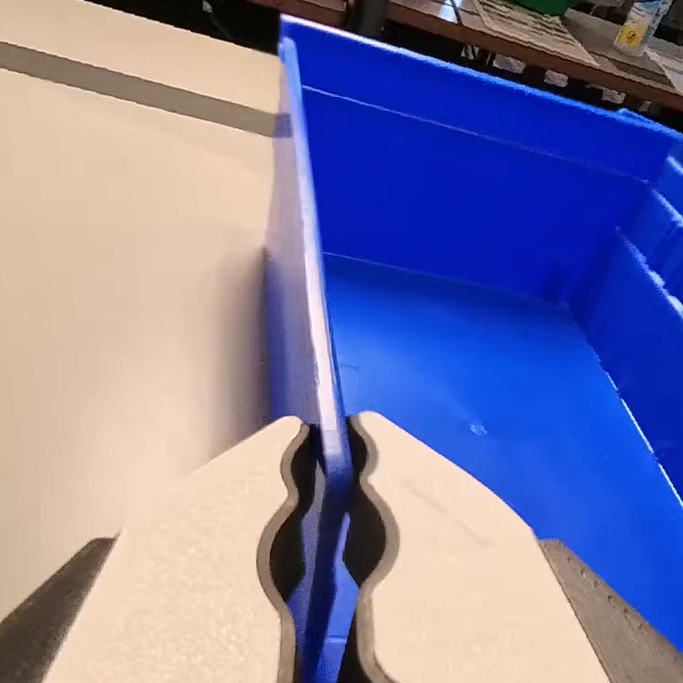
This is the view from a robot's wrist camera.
Depth comparison of point (492, 362) and point (379, 671): the farther is point (492, 362).
Out of point (449, 394) and point (372, 253), closest to the camera is point (449, 394).
Point (11, 202) lies at roughly 34.5 centimetres from the camera.
